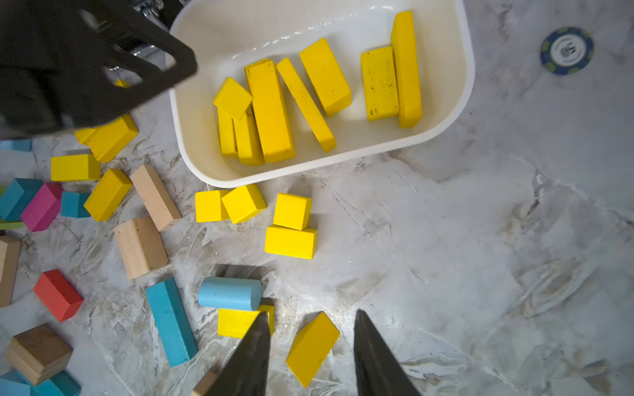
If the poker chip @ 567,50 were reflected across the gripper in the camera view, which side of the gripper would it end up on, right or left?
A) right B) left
B
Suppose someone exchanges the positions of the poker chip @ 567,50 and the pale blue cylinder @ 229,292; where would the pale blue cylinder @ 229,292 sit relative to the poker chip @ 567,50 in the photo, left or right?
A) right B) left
A
